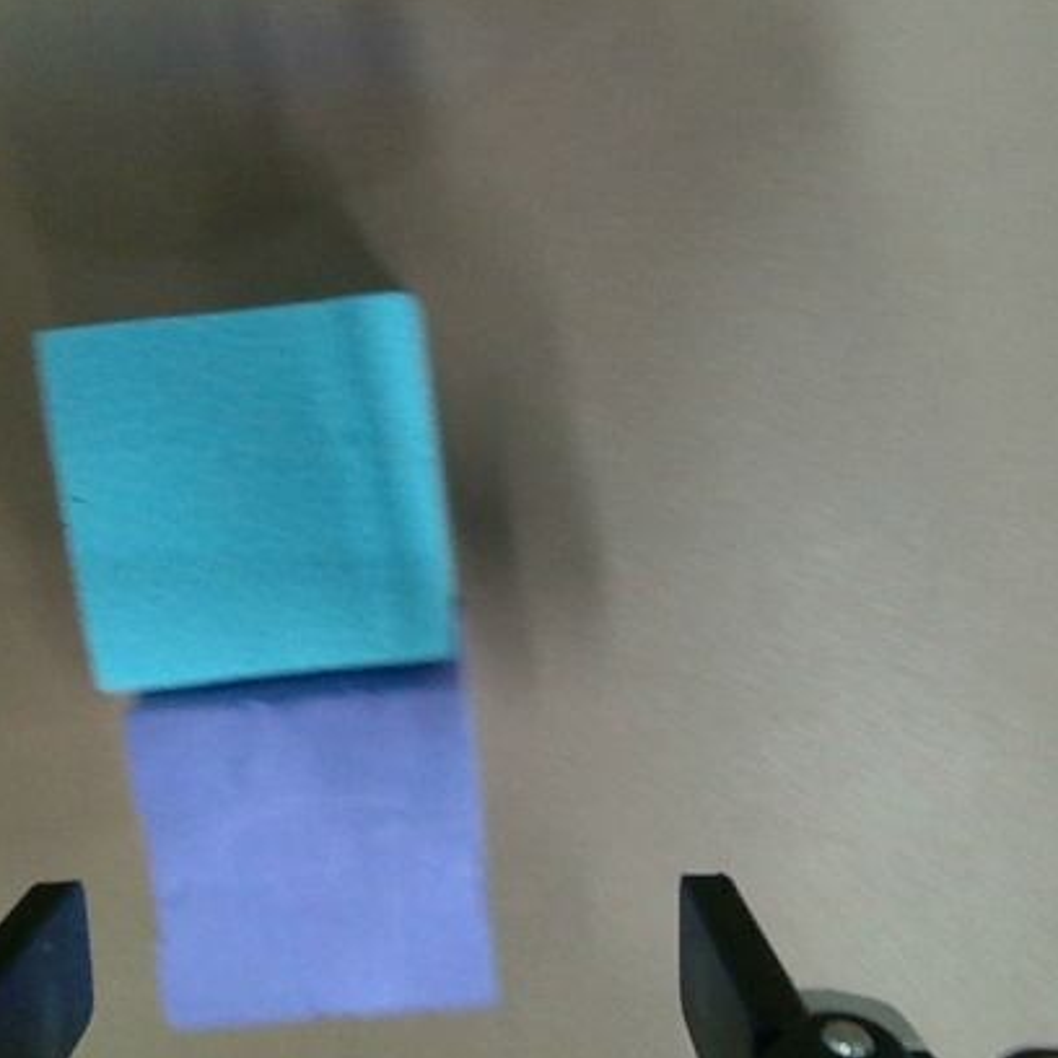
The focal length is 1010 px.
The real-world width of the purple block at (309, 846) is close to 6 centimetres.
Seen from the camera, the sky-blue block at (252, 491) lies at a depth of 16 centimetres.
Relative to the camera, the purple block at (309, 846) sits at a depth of 17 centimetres.
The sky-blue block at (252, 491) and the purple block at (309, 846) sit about 6 centimetres from each other.
